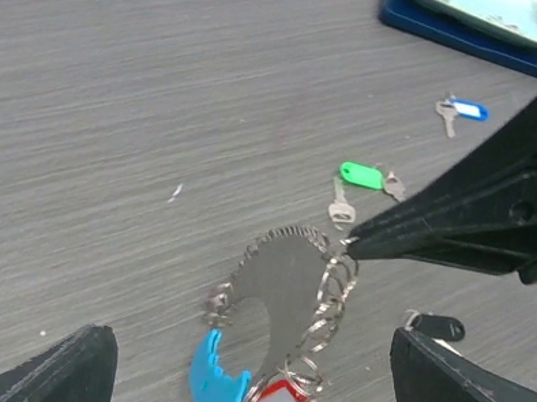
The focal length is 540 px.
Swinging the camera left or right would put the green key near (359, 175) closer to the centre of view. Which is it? Right.
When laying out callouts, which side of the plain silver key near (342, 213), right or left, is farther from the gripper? Right.
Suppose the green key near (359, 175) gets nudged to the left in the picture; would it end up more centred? Yes.
